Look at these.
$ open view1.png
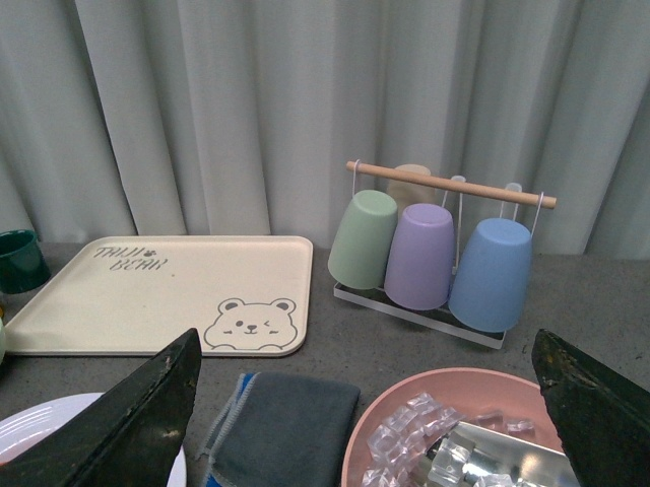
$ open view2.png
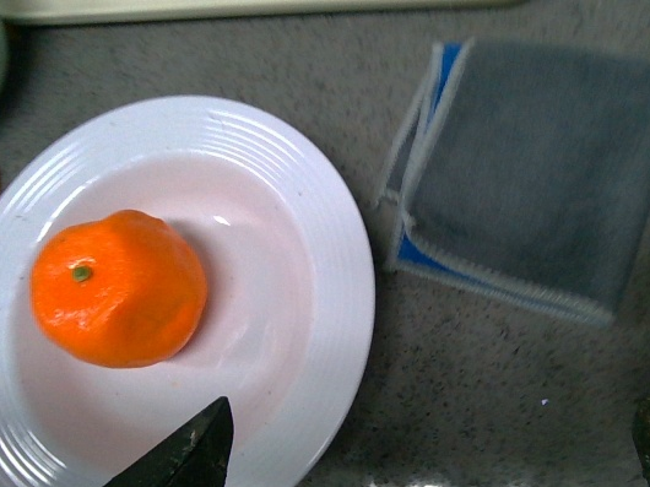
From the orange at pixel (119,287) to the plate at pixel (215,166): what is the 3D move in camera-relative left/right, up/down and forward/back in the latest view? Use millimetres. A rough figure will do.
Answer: 23 to the right; 65 up; 52 forward
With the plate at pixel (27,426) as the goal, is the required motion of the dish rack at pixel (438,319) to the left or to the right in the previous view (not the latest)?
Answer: left
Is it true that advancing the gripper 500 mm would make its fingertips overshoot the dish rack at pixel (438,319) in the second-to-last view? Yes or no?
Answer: Yes.
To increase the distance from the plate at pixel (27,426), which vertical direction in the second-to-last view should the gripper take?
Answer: up
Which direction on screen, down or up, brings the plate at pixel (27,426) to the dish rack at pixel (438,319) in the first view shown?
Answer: up
